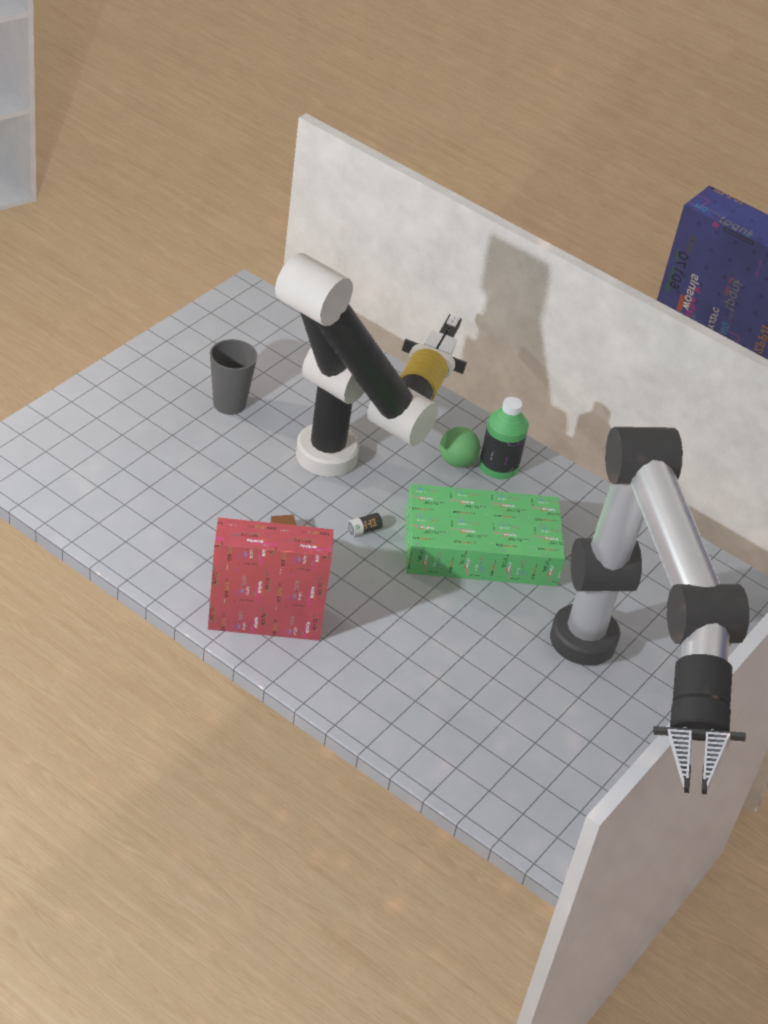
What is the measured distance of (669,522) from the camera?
7.552ft

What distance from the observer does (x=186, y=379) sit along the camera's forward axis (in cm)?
298.1

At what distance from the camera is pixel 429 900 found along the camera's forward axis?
3.090 m

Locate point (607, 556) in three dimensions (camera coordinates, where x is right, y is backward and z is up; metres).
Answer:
(0.314, -2.489, -0.063)

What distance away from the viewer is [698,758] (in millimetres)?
2514

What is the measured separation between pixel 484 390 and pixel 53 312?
4.432ft

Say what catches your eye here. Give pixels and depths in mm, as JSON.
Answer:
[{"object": "ball", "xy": [459, 446], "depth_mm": 2859}]

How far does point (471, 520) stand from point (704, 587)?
1.809 ft

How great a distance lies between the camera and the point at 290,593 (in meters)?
2.528

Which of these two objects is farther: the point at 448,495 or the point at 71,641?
the point at 71,641

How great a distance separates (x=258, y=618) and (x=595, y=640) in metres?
0.498

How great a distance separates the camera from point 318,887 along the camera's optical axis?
3.081m

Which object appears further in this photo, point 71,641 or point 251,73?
point 251,73

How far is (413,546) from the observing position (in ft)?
8.777

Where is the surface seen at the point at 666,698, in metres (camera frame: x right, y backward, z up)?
(0.414, -2.599, -0.274)

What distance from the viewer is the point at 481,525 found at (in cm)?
272.3

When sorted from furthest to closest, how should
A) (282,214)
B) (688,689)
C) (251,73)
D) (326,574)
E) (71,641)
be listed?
1. (251,73)
2. (282,214)
3. (71,641)
4. (326,574)
5. (688,689)

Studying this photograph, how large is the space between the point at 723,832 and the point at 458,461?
0.839 metres
